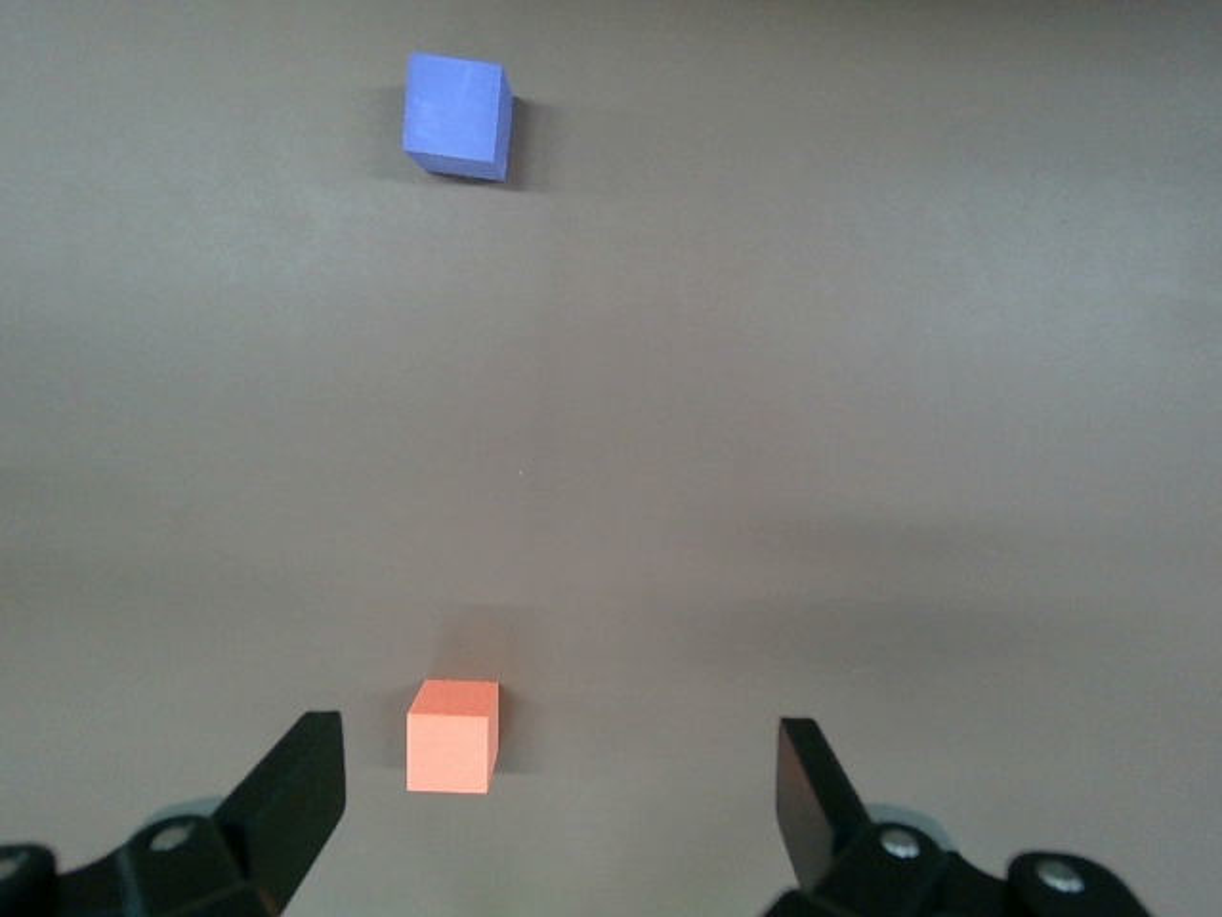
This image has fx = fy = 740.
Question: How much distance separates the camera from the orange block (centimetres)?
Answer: 55.1 centimeters

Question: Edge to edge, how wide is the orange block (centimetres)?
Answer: 7.0 centimeters

